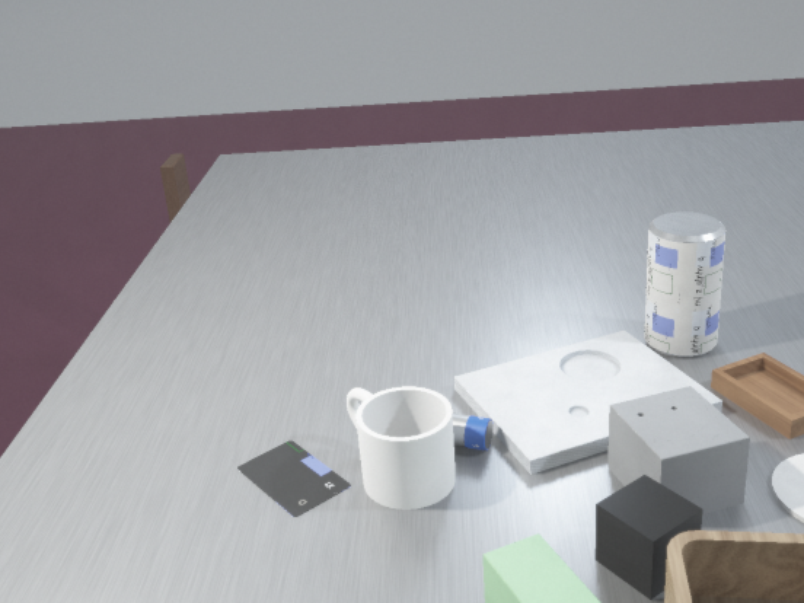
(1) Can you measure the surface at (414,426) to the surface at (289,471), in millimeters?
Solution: 107 mm
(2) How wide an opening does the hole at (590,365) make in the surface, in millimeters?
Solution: 55 mm
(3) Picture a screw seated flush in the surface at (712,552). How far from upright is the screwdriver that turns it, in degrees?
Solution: 90 degrees
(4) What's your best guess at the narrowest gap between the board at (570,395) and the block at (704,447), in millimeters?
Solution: 19 mm
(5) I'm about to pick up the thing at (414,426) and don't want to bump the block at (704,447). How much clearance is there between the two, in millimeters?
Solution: 118 mm
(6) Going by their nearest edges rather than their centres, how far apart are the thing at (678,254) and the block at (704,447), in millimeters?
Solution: 137 mm
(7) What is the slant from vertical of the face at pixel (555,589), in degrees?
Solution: 90 degrees
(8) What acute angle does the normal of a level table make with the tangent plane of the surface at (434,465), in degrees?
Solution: 0 degrees
